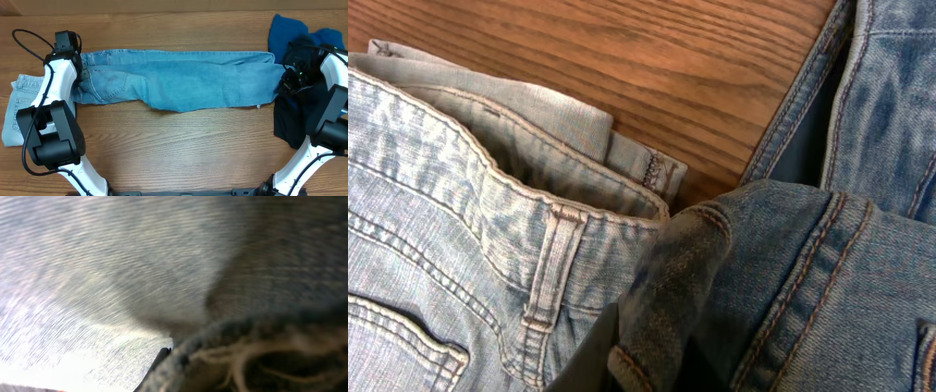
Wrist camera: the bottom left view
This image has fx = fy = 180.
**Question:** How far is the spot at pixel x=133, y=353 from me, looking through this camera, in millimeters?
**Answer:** Around 112 mm.

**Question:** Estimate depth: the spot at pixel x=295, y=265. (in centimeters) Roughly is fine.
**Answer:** The camera is 8 cm from the spot at pixel x=295, y=265.

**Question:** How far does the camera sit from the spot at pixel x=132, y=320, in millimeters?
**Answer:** I'd say 98 mm.

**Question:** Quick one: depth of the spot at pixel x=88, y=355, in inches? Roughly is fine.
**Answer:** Its depth is about 5 in.

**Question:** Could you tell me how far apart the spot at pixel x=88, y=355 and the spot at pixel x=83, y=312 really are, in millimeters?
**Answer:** About 37 mm.

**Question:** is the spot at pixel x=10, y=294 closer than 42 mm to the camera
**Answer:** no

